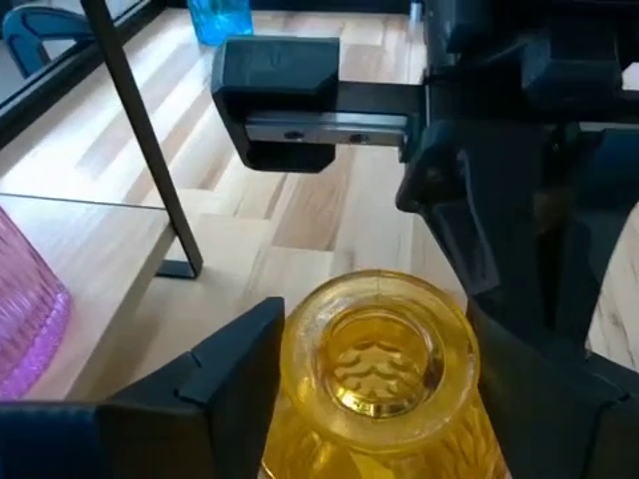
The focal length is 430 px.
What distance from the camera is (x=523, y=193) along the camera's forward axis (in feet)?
0.357

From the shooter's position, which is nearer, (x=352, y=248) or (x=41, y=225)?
(x=41, y=225)

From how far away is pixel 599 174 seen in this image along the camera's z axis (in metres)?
0.107

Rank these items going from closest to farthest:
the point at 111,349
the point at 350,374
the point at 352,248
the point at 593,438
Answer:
the point at 593,438, the point at 350,374, the point at 111,349, the point at 352,248

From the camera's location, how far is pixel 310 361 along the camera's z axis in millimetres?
98

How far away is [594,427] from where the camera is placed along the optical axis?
0.193 feet

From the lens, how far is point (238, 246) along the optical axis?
260mm

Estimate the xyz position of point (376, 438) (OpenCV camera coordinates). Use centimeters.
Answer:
(1.2, 4.1, 8.7)

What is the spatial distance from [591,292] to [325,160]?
9.6 centimetres

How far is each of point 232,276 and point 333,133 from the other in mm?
136

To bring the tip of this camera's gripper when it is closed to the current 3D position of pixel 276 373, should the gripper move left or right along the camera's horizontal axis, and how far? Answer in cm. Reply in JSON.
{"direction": "left", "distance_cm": 2.5}

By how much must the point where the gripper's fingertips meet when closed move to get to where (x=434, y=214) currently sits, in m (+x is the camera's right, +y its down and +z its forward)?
(0.024, -0.029, 0.039)

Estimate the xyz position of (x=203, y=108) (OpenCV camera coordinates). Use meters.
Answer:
(-0.100, -0.113, 0.378)

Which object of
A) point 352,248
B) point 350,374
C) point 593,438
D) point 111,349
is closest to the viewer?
point 593,438

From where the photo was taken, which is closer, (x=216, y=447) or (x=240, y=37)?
(x=216, y=447)

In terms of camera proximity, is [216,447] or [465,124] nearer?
[216,447]

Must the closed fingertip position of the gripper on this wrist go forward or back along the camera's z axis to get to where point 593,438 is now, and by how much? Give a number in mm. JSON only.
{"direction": "back", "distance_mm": 49}

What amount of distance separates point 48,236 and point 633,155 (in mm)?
233

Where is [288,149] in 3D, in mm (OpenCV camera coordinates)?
(-11, -32, 156)

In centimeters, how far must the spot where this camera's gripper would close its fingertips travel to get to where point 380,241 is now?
15.0

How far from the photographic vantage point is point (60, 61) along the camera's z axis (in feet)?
1.369

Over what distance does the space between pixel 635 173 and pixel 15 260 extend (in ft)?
0.629

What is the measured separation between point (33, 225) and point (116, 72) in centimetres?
10.0

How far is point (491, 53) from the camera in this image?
114mm

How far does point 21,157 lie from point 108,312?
235mm

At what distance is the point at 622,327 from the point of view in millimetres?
204

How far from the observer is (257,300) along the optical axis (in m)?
0.233
